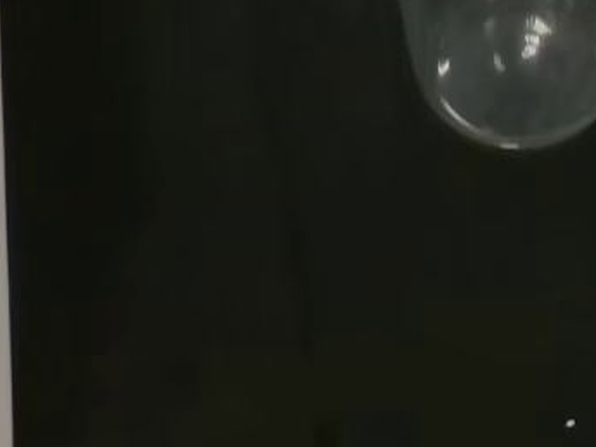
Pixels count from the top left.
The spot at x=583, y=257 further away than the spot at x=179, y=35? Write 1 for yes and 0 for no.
0
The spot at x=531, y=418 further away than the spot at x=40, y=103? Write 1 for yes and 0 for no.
0
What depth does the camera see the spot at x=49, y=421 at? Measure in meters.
Roughly 0.231 m
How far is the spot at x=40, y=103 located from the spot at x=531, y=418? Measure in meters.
Roughly 0.140 m
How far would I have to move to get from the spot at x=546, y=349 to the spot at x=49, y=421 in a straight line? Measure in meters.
Roughly 0.106 m
